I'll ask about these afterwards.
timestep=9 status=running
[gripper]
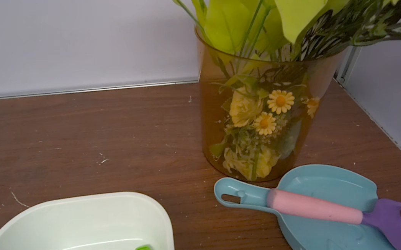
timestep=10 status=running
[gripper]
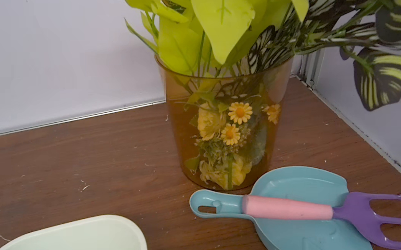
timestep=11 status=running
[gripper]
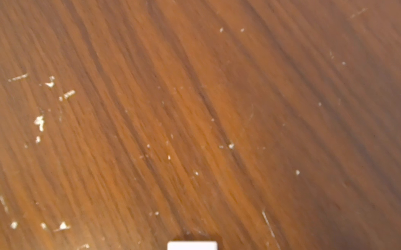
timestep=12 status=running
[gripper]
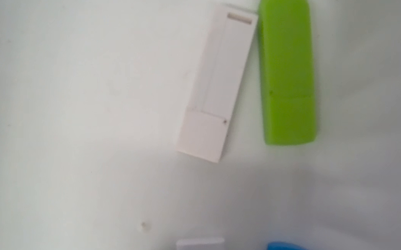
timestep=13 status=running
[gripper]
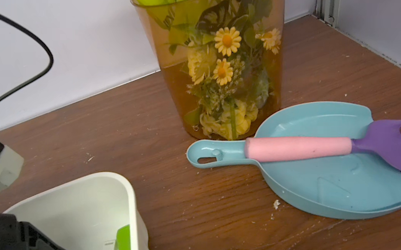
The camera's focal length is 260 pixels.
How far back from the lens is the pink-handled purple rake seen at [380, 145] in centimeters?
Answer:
26.9cm
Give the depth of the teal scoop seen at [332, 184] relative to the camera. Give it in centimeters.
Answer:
26.0cm
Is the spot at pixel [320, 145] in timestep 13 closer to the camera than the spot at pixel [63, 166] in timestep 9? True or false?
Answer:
True
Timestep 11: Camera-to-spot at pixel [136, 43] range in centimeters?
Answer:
12.5cm
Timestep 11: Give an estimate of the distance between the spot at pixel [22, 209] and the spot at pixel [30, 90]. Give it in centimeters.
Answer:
5.0cm
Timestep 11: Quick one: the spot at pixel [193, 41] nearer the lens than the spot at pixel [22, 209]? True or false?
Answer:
False
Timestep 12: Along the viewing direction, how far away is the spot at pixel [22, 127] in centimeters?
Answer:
10.3cm
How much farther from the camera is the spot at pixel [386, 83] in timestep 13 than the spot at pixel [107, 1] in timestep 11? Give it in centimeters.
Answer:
23.3cm
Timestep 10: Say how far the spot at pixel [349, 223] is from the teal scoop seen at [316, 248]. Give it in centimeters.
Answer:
5.5cm
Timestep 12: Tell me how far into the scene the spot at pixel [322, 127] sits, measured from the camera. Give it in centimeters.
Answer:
10.9cm
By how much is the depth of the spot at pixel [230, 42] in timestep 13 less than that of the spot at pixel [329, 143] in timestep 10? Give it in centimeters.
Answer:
17.2cm
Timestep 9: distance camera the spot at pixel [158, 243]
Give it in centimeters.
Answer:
26.7cm
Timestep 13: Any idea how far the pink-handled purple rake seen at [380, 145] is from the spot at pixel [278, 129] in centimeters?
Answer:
10.2cm
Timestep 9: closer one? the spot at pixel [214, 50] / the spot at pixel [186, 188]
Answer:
The spot at pixel [214, 50]
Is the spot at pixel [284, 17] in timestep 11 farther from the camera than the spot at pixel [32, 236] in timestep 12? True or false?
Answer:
True
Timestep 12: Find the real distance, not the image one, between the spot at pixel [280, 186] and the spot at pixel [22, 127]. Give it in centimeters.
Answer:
11.0cm
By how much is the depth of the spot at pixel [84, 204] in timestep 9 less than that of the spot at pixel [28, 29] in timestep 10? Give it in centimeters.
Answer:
20.6cm
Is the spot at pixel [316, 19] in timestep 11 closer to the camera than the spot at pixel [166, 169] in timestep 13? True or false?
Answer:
True
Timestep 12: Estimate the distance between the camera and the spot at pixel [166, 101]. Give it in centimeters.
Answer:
10.9cm
